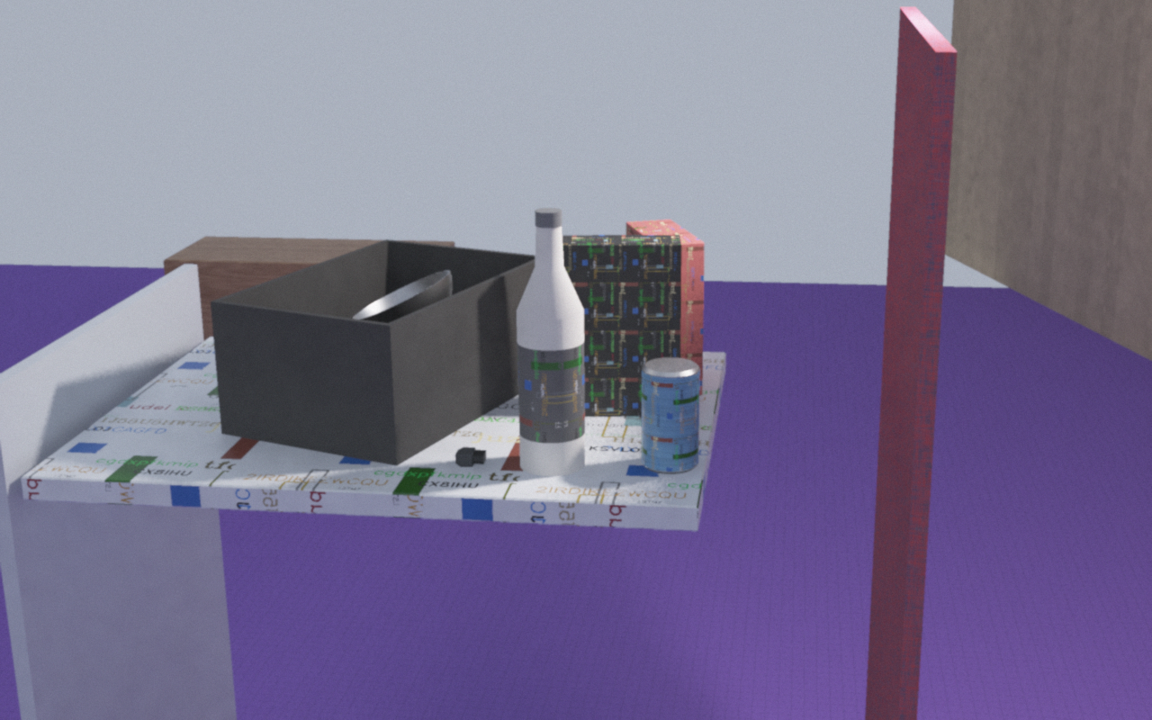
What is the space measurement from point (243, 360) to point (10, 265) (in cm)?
555.0

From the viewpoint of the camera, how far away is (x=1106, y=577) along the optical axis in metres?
3.655

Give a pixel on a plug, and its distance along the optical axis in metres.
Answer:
(470, 456), 1.762 metres

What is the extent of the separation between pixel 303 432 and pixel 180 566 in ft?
1.817

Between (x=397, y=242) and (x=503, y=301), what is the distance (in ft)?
0.868

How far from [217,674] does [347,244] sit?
2670 mm

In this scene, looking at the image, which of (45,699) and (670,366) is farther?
(45,699)

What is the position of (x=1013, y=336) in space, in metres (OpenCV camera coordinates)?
(1.626, -0.089, 5.643)

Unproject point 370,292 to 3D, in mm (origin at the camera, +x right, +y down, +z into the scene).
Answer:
(-288, -95, 2128)

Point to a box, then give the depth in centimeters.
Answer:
(625, 312), 189.3 centimeters

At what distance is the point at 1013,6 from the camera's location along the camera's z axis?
6.124 m

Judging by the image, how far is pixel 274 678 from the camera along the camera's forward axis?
10.600ft

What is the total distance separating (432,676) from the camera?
323.0 centimetres

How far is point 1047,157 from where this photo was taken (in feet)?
19.508

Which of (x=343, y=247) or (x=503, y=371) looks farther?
(x=343, y=247)

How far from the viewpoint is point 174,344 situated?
2214 millimetres

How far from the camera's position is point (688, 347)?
1987 millimetres

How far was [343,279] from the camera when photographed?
81.36 inches

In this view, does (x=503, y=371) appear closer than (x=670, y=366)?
No
